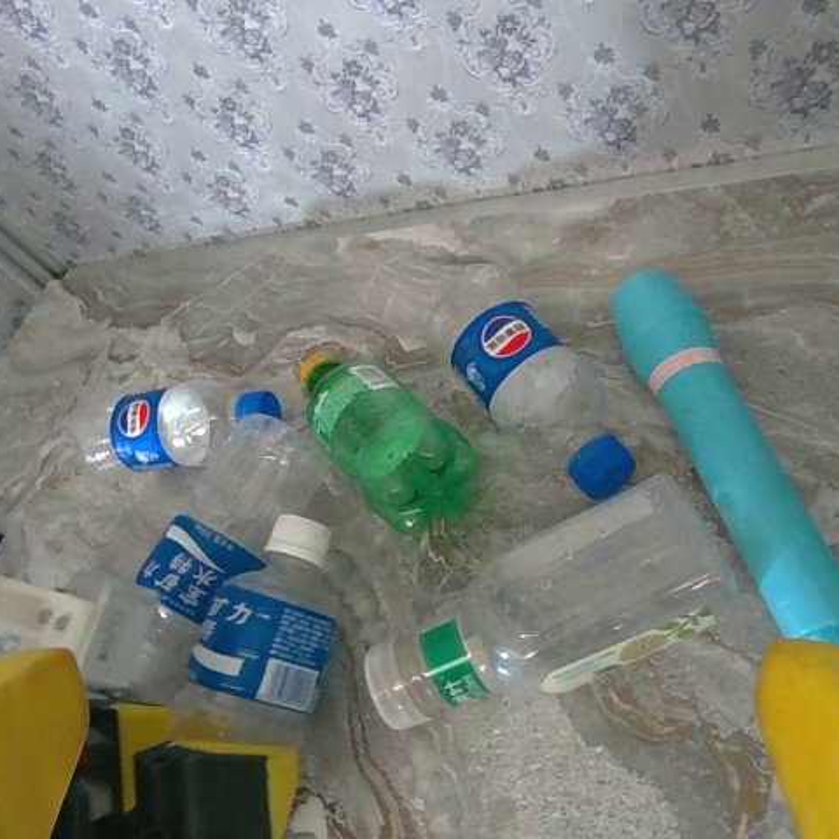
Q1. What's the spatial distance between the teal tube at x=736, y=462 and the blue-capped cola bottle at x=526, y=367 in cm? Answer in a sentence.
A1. My estimate is 10.9 centimeters.

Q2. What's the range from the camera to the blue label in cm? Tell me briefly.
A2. About 30.6 centimeters from the camera.

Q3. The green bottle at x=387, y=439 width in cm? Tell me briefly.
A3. About 5.5 centimeters, judging by the image.

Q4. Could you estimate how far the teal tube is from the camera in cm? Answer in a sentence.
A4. The teal tube sits about 30.4 centimeters away.

